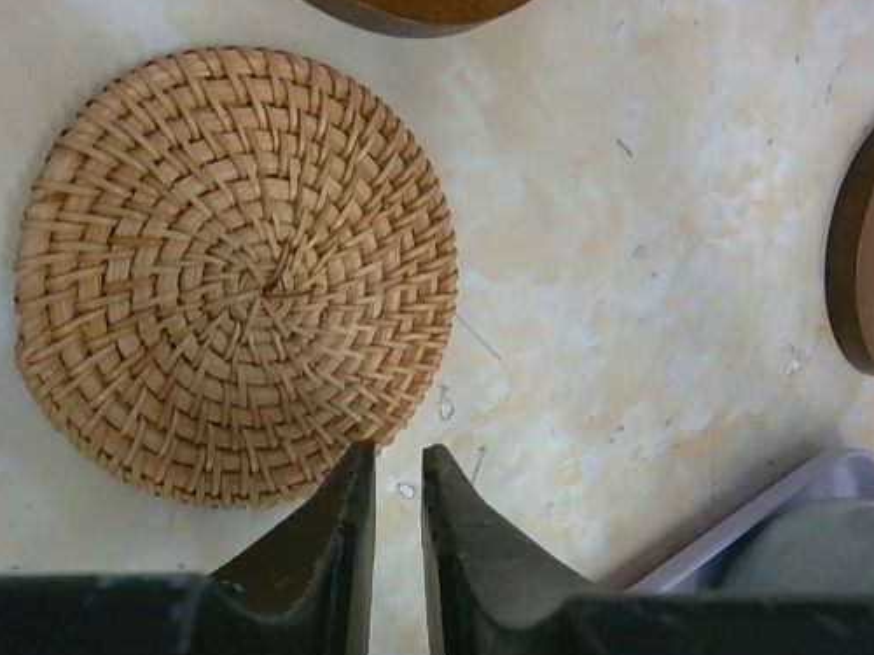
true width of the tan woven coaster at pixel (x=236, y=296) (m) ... 0.095
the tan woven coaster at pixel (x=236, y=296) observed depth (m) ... 0.143
